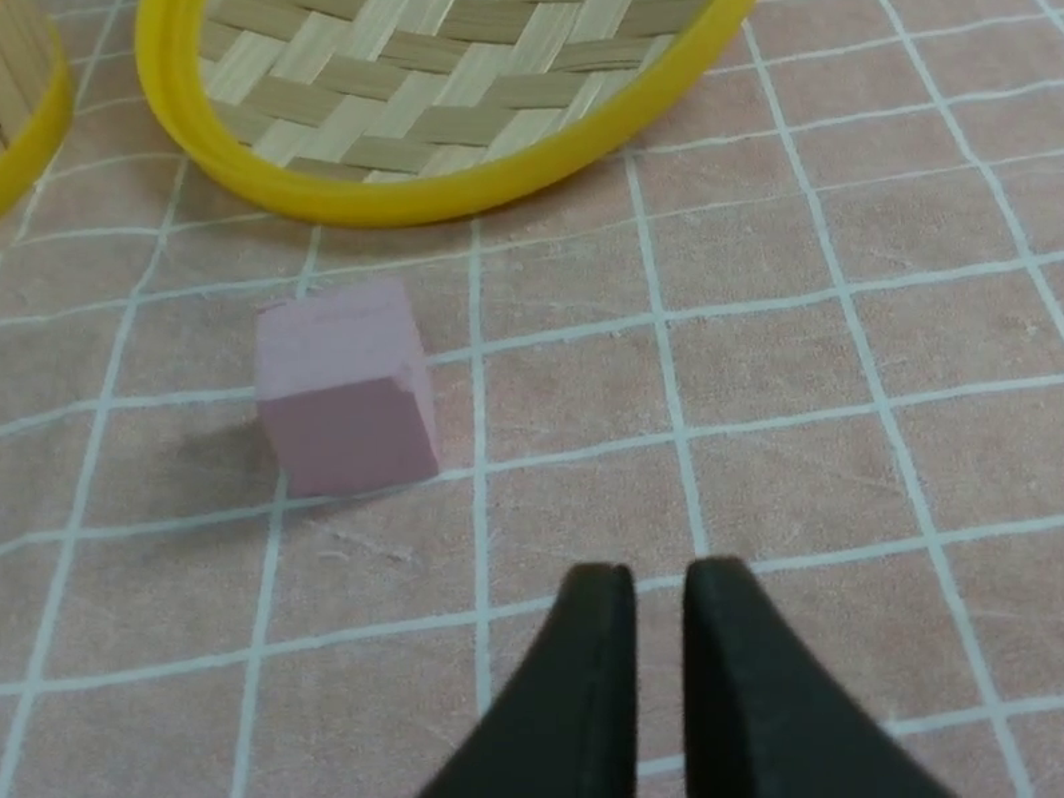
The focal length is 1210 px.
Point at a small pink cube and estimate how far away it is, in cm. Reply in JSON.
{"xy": [342, 368], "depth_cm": 26.5}
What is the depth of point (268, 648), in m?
0.255
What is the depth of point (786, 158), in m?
0.355
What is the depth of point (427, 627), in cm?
25.3
